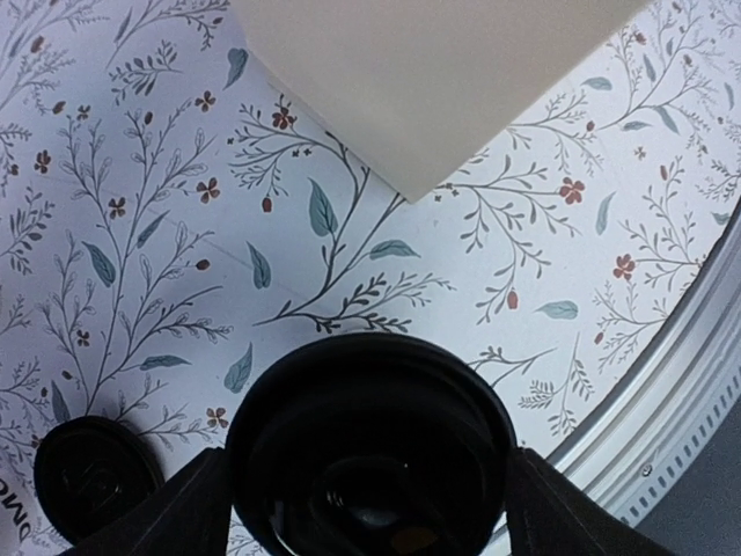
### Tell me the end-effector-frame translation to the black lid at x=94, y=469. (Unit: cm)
left 17.1 / down 10.3 / forward 5.0

